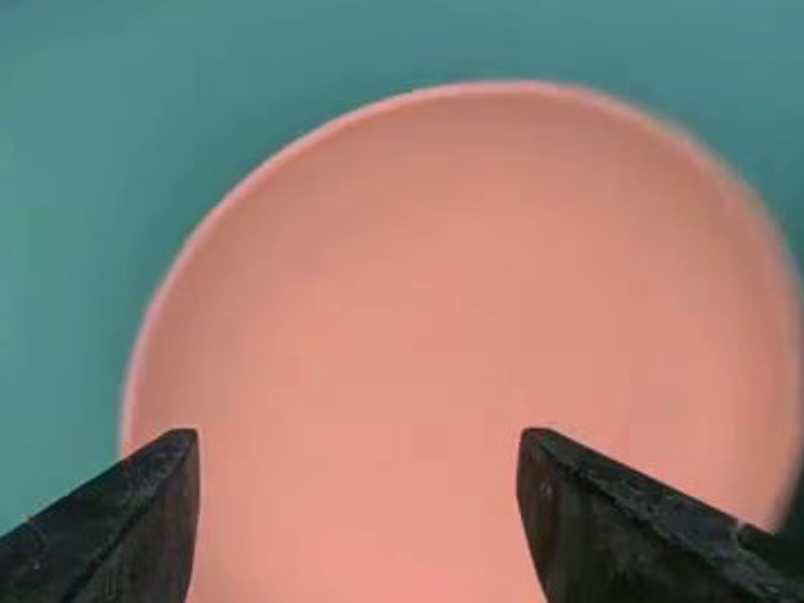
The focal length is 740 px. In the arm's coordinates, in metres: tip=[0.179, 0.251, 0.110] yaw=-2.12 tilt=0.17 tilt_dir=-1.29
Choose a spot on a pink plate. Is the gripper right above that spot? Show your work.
Pink plate: at (472, 370)
Spot straight below the gripper: (311, 329)
Gap right in the picture: about 0.046 m
Gap up in the picture: about -0.014 m
Picture right, in the arm's axes = (cos(yaw), sin(yaw)) = (cos(-2.12), sin(-2.12)) = (-0.522, -0.853)
Picture up, in the arm's axes = (-sin(yaw), cos(yaw)) = (0.853, -0.522)
Move = gap right * picture right + gap up * picture up = 0.046 * (-0.522, -0.853) + (-0.014) * (0.853, -0.522) = (-0.036, -0.032) m
Target = tip + move = (0.179, 0.251) + (-0.036, -0.032) = (0.143, 0.219) m
Length of the move = sqrt((-0.036)^2 + (-0.032)^2) = 0.048 m
Lined up (within 0.02 m)? 0.048 >= 0.02, so no
